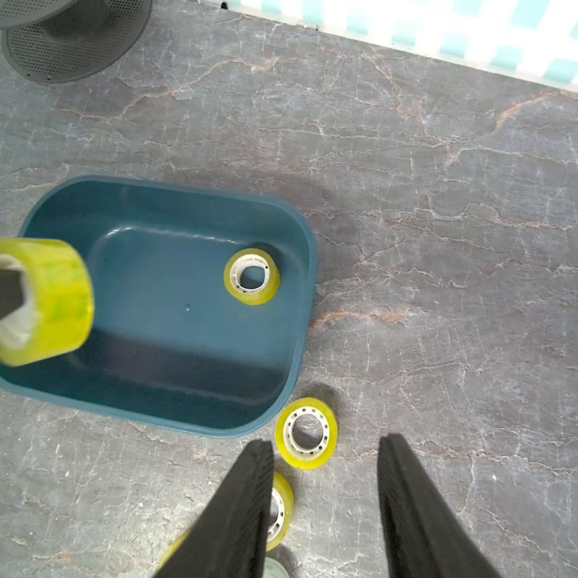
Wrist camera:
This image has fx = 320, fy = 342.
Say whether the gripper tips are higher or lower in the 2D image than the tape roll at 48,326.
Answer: Lower.
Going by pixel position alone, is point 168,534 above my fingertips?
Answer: No.
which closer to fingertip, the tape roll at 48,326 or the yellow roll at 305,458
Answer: The tape roll.
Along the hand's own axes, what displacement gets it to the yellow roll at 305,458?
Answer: Left: 0.017 m, down: 0.137 m, forward: 0.103 m.
